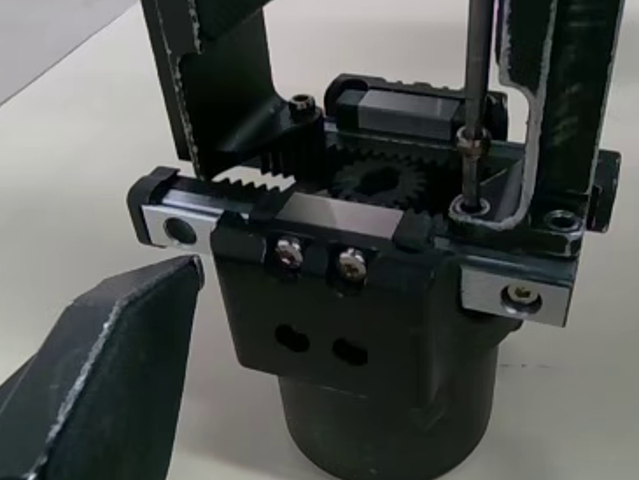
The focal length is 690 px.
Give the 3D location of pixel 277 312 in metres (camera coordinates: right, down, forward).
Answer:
(-0.006, 0.011, 0.108)

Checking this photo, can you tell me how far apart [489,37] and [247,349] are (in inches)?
2.49

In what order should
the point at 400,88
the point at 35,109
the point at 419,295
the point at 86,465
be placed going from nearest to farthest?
the point at 86,465, the point at 419,295, the point at 400,88, the point at 35,109

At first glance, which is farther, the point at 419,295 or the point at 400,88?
the point at 400,88

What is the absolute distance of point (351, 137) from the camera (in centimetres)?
13.3

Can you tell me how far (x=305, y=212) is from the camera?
0.107 meters

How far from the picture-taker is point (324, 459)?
143 millimetres

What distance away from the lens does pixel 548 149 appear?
0.093 metres

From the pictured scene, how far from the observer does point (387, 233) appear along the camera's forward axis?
0.328ft

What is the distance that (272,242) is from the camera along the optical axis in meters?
0.104

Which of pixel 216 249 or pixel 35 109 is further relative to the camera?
pixel 35 109

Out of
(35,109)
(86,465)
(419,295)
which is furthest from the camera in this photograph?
(35,109)

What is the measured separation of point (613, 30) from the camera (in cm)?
8.0

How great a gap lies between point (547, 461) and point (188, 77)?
0.103 metres

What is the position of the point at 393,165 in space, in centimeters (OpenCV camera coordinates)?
(1.4, -1.4, 12.5)

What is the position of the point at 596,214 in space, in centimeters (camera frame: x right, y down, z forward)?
(4.4, -0.4, 10.6)

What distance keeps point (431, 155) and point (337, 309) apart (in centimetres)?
3.8

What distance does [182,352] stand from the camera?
9.5cm

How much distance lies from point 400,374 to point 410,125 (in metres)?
0.048

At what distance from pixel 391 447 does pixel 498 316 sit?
3.6cm

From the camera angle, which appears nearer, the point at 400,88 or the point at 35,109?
the point at 400,88

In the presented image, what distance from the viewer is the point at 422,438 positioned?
130mm
